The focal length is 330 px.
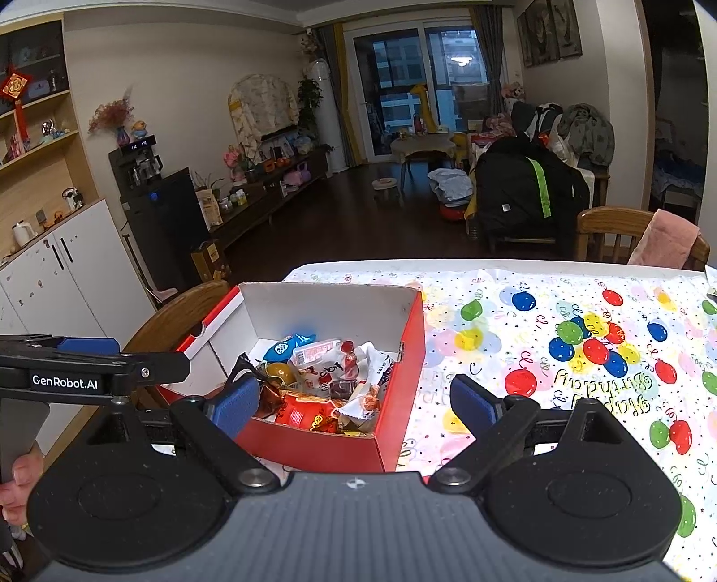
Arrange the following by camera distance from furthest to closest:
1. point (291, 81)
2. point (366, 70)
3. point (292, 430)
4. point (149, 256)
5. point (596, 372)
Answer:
point (366, 70) → point (291, 81) → point (149, 256) → point (596, 372) → point (292, 430)

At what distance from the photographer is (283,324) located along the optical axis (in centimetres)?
50.3

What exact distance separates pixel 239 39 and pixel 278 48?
2.663ft

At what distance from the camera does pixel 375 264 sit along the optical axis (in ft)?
2.230

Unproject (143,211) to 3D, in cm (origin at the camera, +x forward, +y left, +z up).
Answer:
(186.7, 140.3, 58.2)

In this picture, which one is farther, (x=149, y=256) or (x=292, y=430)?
(x=149, y=256)

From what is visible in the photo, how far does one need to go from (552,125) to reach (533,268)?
7.746ft

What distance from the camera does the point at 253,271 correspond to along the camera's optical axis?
243.6 centimetres

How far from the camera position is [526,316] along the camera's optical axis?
1.534 ft

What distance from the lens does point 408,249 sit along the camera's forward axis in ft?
7.493

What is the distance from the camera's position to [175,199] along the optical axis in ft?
6.503

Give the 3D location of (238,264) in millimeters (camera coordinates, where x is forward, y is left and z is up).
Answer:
(2580, 927, 277)

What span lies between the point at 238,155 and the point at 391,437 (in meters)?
3.300

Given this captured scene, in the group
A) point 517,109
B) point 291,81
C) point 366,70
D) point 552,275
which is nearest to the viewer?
point 552,275

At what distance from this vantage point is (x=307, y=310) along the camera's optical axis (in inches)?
18.63

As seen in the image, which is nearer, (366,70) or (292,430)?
(292,430)

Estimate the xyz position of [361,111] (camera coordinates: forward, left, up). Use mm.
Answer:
(4369, -111, 2736)

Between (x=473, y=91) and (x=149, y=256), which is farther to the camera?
(x=473, y=91)

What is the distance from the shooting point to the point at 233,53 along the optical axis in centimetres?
266.8

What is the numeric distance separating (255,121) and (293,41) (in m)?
1.839

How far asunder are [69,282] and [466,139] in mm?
4021

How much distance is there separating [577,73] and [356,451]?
2747mm

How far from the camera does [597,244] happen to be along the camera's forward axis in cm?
172.2
